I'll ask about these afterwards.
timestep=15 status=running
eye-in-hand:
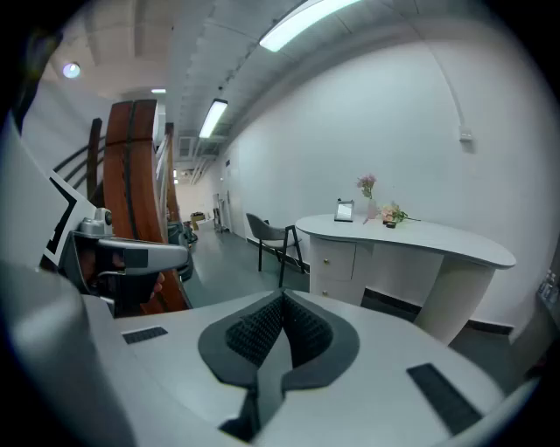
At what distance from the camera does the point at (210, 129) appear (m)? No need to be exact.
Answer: ~2.0 m
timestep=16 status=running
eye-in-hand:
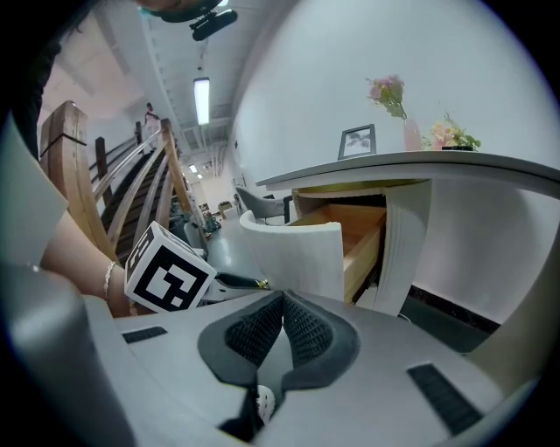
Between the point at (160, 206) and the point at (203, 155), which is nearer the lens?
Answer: the point at (160, 206)
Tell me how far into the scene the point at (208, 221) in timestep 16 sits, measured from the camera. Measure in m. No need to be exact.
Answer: ~3.3 m
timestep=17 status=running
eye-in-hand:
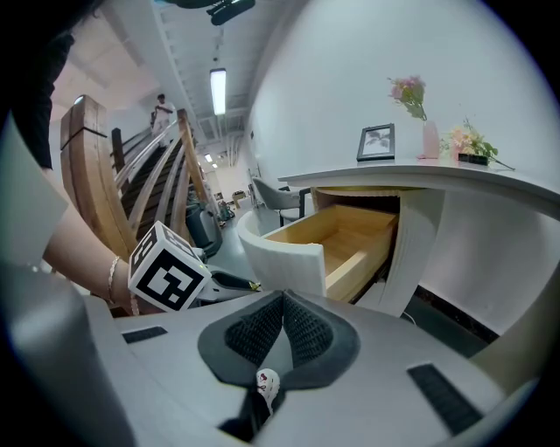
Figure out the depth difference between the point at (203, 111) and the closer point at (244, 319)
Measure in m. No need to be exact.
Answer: ~2.1 m
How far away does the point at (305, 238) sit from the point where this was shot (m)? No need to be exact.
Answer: ~0.4 m
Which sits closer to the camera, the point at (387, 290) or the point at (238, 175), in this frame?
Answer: the point at (387, 290)
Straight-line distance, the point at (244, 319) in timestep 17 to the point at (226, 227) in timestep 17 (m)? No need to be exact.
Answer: ~3.2 m
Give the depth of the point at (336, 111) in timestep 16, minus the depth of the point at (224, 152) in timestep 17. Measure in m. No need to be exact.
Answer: -3.4 m
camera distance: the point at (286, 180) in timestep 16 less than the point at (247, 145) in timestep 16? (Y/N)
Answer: Y
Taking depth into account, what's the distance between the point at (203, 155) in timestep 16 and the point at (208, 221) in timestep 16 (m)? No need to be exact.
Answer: ~2.4 m
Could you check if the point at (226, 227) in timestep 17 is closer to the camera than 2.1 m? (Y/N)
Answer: N
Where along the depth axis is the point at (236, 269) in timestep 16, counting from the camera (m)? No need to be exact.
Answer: ~1.4 m
